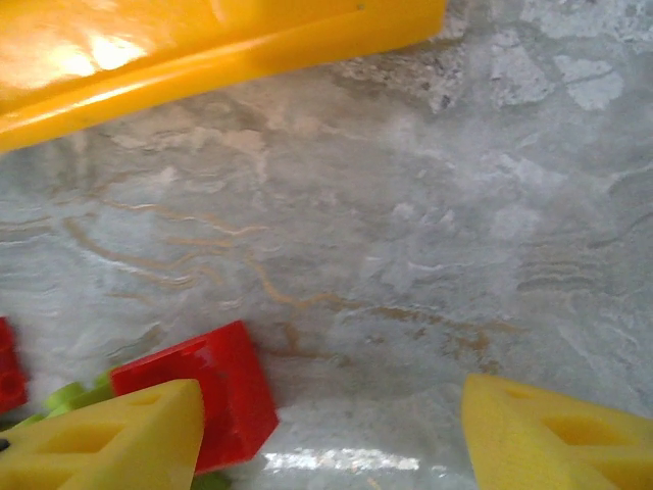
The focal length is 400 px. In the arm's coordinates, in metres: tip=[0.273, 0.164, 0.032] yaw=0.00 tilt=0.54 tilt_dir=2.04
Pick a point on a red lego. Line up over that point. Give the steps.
Red lego: pixel (218, 357)
Where the gripper would land: (349, 373)
Gap right in the image ≈ -0.027 m
Gap up in the image ≈ 0.009 m
Image right, in the arm's axes = (cos(yaw), sin(yaw)) = (cos(0.00), sin(0.00)) = (1.000, 0.000)
Image up, in the arm's axes = (-sin(yaw), cos(yaw)) = (0.000, 1.000)
Move = gap right · image right + gap up · image up = -0.027 · (1.000, 0.000) + 0.009 · (0.000, 1.000) = (-0.027, 0.009) m
Target = tip + move = (0.273, 0.164) + (-0.027, 0.009) = (0.246, 0.173) m
Distance to move = √((-0.027)² + 0.009²) = 0.028 m
Lined up before the move (within 0.02 m)? 0.028 ≥ 0.02, so no
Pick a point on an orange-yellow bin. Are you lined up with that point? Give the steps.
Orange-yellow bin: pixel (85, 63)
Where the gripper would land: (349, 373)
Gap right in the image ≈ -0.047 m
Gap up in the image ≈ 0.075 m
Image right, in the arm's axes = (cos(yaw), sin(yaw)) = (cos(0.00), sin(0.00)) = (1.000, 0.000)
Image up, in the arm's axes = (-sin(yaw), cos(yaw)) = (0.000, 1.000)
Move = gap right · image right + gap up · image up = -0.047 · (1.000, 0.000) + 0.075 · (0.000, 1.000) = (-0.047, 0.075) m
Target = tip + move = (0.273, 0.164) + (-0.047, 0.075) = (0.226, 0.239) m
Distance to move = √((-0.047)² + 0.075²) = 0.089 m
Lined up (within 0.02 m)? 0.089 ≥ 0.02, so no
